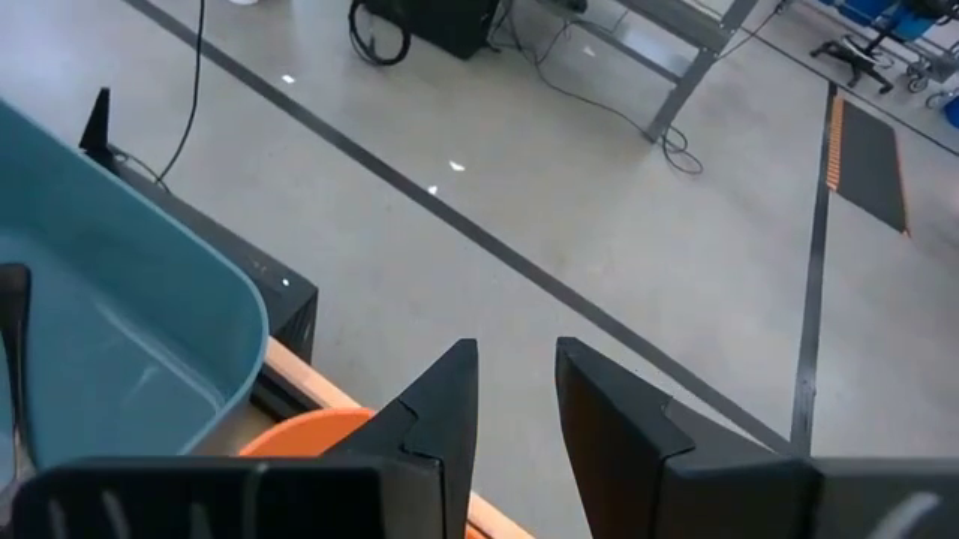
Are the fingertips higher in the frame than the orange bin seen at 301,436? yes
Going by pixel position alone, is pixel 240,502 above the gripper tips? no
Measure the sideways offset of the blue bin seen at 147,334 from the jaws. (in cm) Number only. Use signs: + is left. +21.9
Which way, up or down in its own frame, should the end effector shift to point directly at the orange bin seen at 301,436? down
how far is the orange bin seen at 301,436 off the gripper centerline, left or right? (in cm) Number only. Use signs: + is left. +8.3
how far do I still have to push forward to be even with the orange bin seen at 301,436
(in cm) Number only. 6.9
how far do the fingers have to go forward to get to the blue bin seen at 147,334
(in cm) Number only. 17.6
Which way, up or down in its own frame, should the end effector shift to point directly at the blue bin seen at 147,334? down
